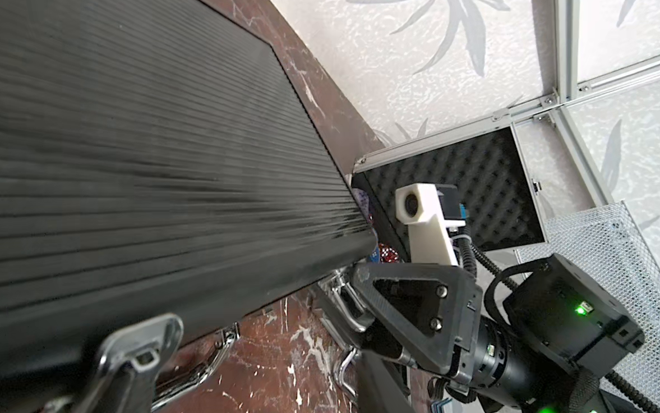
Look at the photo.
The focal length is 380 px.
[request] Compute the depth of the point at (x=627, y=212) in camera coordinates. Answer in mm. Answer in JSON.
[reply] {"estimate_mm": 766}
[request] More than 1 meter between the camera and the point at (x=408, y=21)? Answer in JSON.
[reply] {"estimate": false}
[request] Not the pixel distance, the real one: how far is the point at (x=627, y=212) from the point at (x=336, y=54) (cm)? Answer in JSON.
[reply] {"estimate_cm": 58.5}
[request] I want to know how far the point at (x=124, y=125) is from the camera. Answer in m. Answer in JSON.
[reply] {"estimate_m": 0.125}
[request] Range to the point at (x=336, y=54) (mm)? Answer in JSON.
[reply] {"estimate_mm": 696}
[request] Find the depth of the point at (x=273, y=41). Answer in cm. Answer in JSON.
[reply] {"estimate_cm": 50.3}
